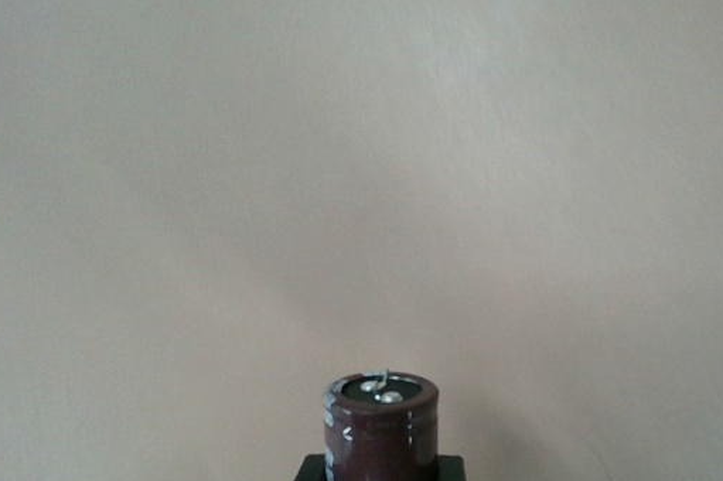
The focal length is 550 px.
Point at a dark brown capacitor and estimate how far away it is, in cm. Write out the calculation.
Location: (378, 413)
Opposite edges: (327, 473), (436, 473)
Apparent size = 436 - 327 = 109 px
True size ≈ 2.8 cm
Depth = focal length * true size / apparent size = 550 * 2.8 / 109 = 14.1 cm
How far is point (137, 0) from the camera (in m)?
0.261
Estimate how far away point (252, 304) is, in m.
0.260
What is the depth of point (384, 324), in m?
0.244
